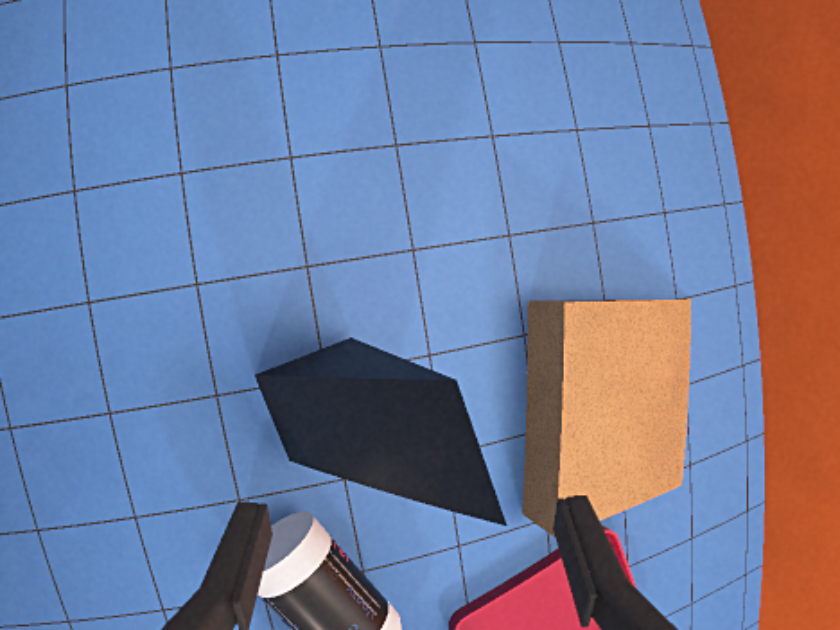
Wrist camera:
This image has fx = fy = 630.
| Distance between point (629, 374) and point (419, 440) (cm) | 19 |
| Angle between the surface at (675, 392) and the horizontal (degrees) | 19 |
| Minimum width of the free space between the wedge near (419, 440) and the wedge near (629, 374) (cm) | 8 |
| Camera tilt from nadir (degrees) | 17 |
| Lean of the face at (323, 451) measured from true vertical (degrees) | 19 |
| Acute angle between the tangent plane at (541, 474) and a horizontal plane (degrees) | 90 |
